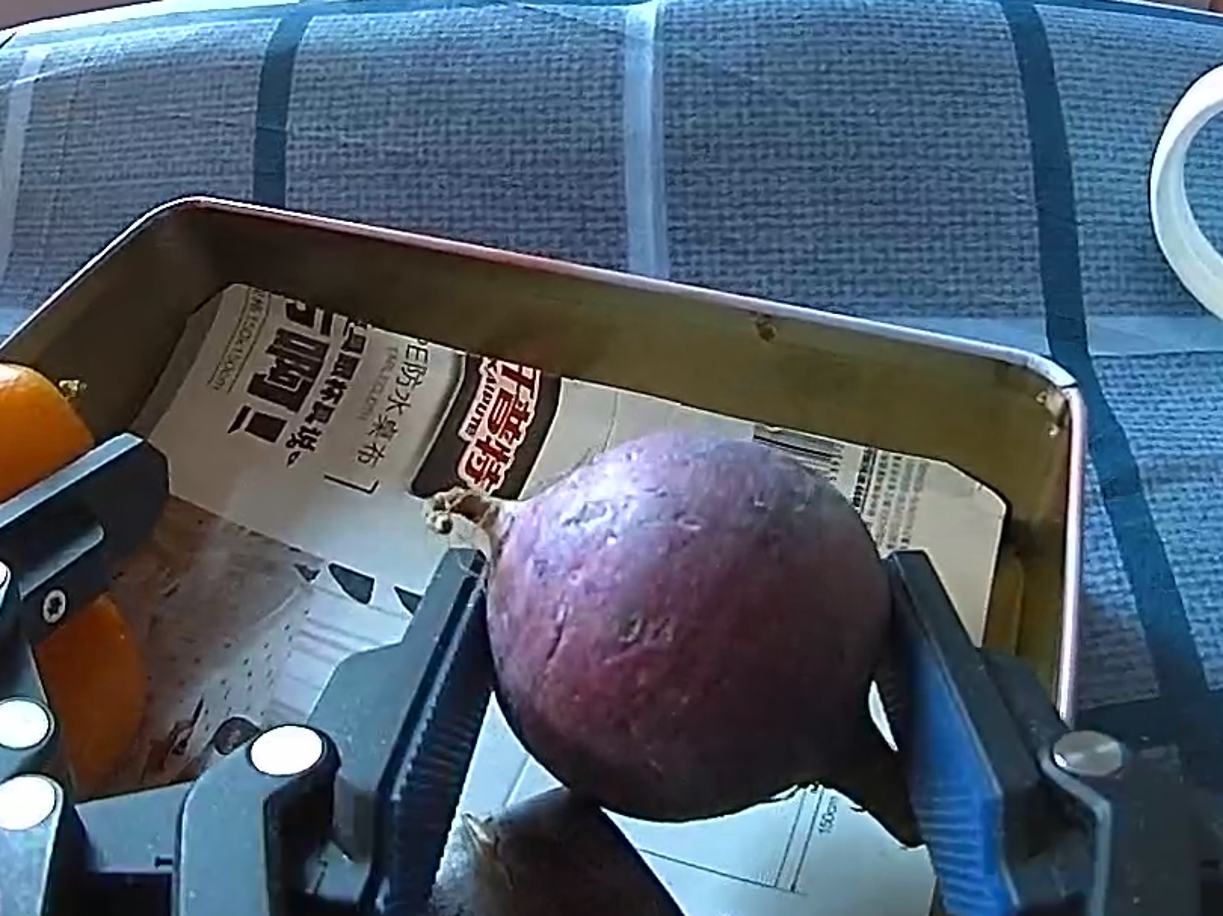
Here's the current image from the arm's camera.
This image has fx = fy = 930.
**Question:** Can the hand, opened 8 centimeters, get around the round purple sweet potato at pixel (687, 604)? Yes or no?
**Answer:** Yes.

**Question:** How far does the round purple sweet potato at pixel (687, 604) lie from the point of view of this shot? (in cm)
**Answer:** Approximately 9.0 centimeters.

